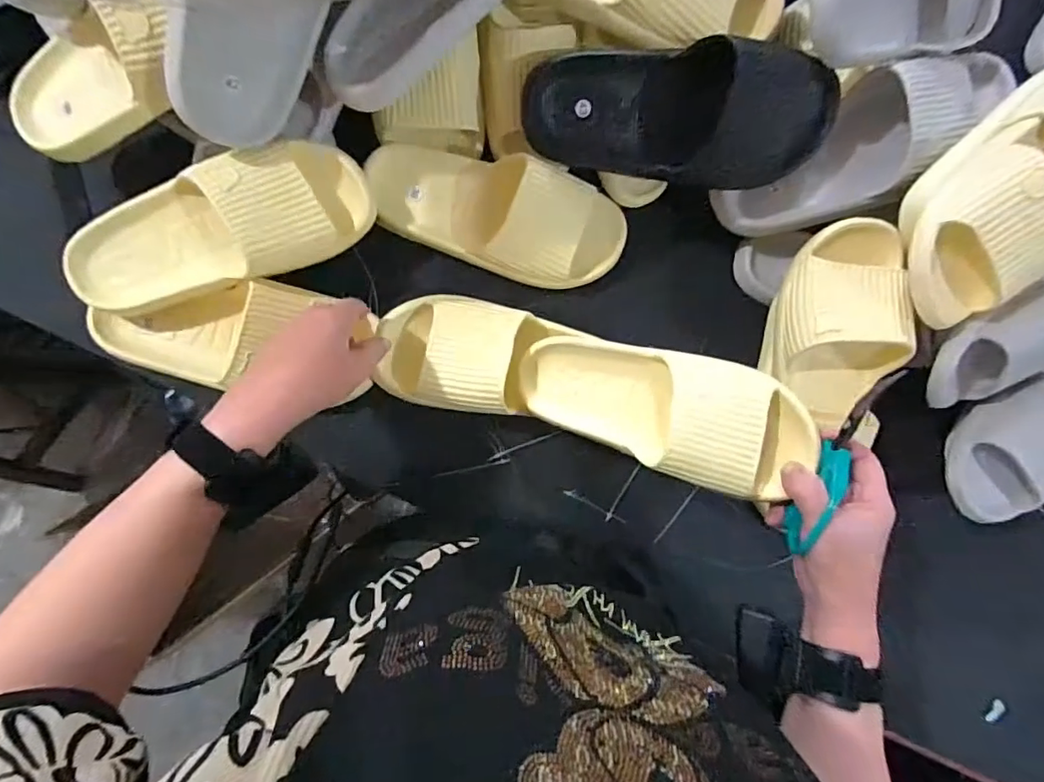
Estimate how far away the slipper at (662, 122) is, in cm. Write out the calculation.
Edges: (523, 85), (829, 126)
Physical size across the view ≈ 27.4 cm
Apparent size = √((829 − 523)² + (126 − 85)²) = 309 px
Focal length ≈ 540 px
Distance = focal length × physical size / apparent size = 540 × 27.4 / 309 = 47.9 cm
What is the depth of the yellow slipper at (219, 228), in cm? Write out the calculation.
Edges: (61, 267), (365, 182)
Physical size across the view ≈ 26.0 cm
Apparent size = √((365 − 61)² + (267 − 182)²) = 316 px
Distance = focal length × physical size / apparent size = 540 × 26.0 / 316 = 44.4 cm
